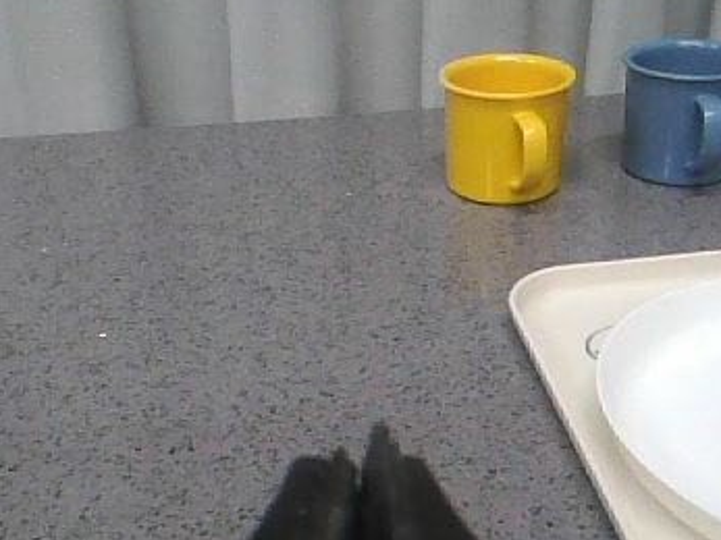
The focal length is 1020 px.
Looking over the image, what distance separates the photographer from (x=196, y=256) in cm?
55.2

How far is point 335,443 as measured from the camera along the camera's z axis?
0.401 meters

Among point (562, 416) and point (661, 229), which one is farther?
point (661, 229)

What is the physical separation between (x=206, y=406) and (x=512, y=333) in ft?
0.476

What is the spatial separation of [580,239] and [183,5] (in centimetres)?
34.2

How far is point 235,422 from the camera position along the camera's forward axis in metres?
0.415

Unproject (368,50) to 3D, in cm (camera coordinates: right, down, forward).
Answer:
(0.6, -16.0, 74.9)

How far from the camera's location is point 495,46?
0.754 metres

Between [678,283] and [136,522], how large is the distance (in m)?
0.287

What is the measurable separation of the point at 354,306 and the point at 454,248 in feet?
0.269

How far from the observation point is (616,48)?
757 millimetres

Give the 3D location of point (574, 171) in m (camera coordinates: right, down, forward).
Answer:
(0.135, -0.062, 0.645)

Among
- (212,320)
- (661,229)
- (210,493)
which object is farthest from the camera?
(661,229)

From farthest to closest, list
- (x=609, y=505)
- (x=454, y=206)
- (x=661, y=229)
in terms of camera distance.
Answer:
(x=454, y=206)
(x=661, y=229)
(x=609, y=505)

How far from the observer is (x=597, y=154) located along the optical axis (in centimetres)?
66.8

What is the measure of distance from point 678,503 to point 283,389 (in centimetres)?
17.0

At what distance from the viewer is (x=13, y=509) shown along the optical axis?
372 mm

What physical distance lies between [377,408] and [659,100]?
288 millimetres

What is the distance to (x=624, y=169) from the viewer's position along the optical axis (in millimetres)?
641

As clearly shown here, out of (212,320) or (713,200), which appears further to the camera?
(713,200)

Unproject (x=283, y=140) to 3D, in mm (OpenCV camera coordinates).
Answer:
(-54, -90, 713)

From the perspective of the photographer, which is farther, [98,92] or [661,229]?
[98,92]

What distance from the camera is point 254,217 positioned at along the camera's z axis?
0.597 meters
